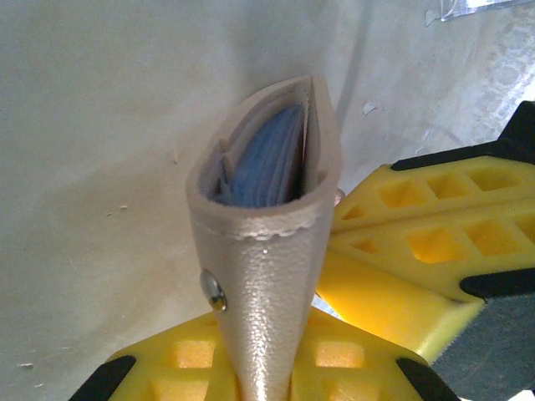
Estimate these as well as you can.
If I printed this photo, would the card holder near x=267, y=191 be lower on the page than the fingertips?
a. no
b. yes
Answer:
a
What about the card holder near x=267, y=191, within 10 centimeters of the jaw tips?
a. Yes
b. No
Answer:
a
